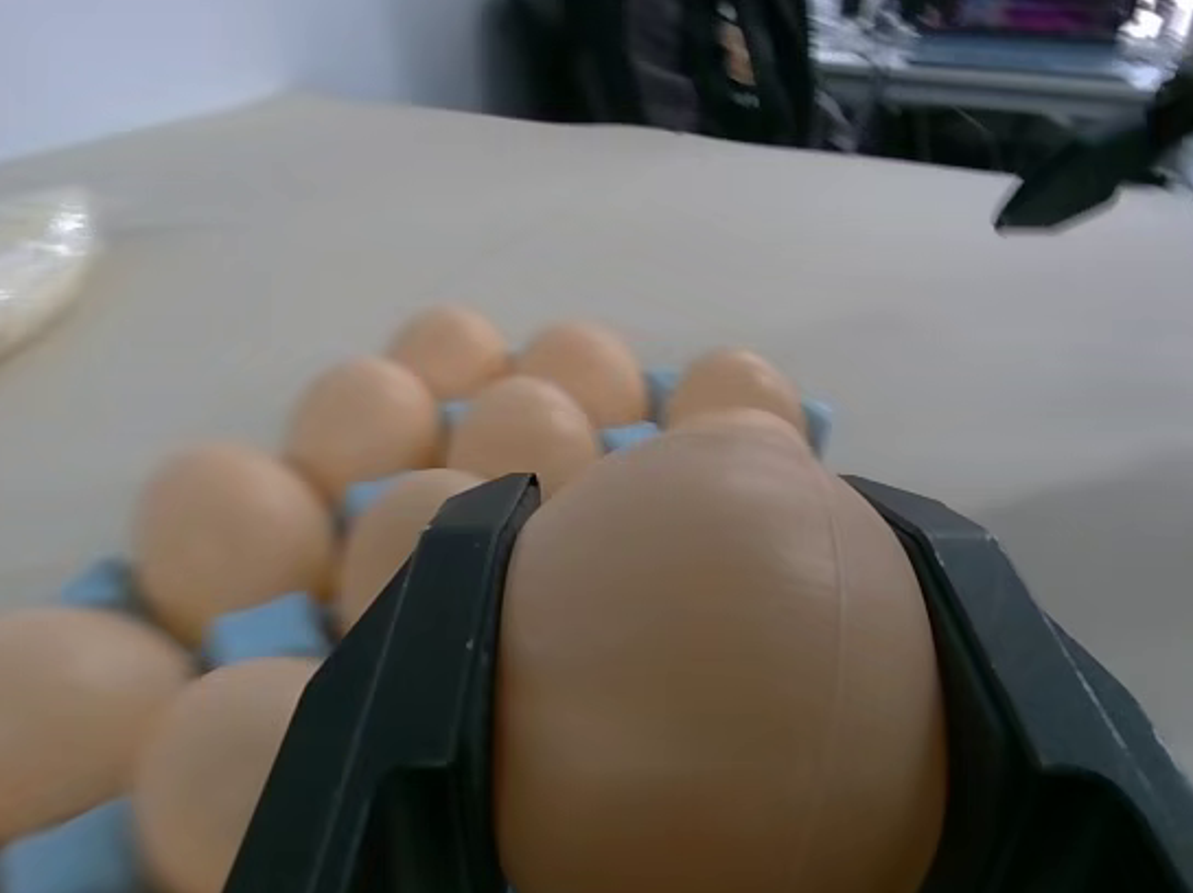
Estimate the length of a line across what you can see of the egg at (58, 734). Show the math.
Physical span ≈ 3.6 cm
Edge pixels: (58, 609), (58, 821)
Span in pixels = 821 - 609 = 212 px
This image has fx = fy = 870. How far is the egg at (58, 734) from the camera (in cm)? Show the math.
Distance from the camera = focal length · physical span / span in pixels = 870 · 3.6 / 212 = 14.8 cm
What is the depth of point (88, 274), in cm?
42.7
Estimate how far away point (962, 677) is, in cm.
6.5
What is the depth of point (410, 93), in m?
0.92
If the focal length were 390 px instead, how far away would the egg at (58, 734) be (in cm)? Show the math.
Distance from the camera = focal length · physical span / span in pixels = 390 · 3.6 / 212 = 6.6 cm
